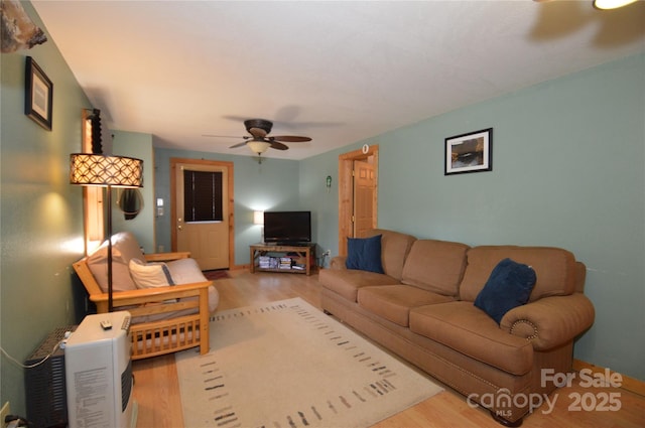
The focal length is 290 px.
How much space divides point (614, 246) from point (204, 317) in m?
3.20

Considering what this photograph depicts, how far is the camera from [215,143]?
4742 millimetres

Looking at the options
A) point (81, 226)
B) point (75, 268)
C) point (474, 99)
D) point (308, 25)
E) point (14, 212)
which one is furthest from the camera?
point (474, 99)

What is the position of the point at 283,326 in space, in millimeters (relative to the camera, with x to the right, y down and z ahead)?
(-412, 1200, 3053)

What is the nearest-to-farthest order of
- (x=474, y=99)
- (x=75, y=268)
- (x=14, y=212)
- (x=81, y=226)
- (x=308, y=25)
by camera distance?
(x=14, y=212), (x=308, y=25), (x=75, y=268), (x=81, y=226), (x=474, y=99)

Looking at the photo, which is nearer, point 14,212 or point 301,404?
point 14,212

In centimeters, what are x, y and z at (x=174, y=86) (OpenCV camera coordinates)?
(-128, -111, 250)

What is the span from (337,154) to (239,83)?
9.33ft

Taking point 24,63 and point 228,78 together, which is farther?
point 228,78

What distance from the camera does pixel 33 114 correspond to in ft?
4.69

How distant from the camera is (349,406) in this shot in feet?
6.07

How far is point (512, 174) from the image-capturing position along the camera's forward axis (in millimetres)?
2621

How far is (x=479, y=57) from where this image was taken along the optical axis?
1.99 m

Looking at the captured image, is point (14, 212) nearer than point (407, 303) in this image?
Yes

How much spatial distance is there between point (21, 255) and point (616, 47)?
11.8 feet

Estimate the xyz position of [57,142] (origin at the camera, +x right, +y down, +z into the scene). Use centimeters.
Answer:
(-171, -46, 186)

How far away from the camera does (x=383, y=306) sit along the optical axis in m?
2.48

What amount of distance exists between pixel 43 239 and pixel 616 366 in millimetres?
3823

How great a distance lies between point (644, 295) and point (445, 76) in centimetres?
207

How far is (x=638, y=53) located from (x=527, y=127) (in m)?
0.74

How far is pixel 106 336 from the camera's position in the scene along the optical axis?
4.62ft

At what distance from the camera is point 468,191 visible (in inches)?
118

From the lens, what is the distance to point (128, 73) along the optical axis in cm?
226
